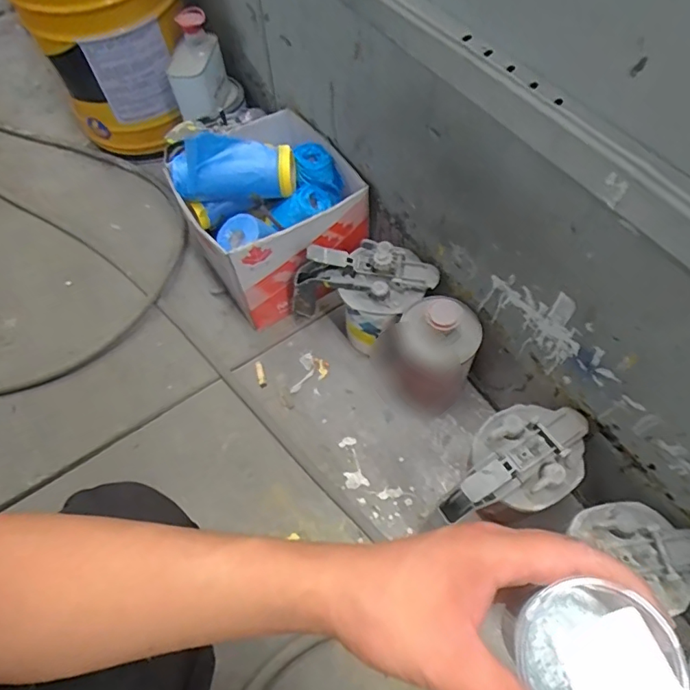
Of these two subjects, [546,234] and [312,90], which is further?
[312,90]

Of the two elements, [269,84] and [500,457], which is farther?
[269,84]

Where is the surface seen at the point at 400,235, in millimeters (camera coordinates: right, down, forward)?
(76, -148, 710)

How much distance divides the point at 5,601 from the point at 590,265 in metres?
0.46

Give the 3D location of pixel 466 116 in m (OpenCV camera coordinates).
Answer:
(0.108, -0.205, 0.470)

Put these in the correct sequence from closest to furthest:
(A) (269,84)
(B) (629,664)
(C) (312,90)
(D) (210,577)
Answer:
(B) (629,664)
(D) (210,577)
(C) (312,90)
(A) (269,84)

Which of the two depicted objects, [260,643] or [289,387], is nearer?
[260,643]

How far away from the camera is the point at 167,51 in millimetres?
840

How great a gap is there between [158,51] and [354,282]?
1.771 ft

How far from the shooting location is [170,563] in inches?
10.52

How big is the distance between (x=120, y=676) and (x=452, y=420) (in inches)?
19.90

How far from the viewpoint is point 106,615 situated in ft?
0.86

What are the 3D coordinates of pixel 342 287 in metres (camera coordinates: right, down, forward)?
(-0.003, -0.074, 0.672)

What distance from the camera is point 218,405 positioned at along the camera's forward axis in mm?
747

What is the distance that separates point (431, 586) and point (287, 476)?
0.48 meters

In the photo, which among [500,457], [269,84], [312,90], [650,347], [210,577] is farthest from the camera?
[269,84]

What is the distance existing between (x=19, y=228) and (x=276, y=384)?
542 millimetres

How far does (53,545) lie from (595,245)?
0.43 meters

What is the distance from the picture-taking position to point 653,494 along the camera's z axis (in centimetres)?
53.4

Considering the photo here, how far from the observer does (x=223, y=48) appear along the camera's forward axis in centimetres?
81.2

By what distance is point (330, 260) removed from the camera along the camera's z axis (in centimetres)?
65.6

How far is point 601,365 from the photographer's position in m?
0.51

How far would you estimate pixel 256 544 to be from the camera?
27.2 centimetres
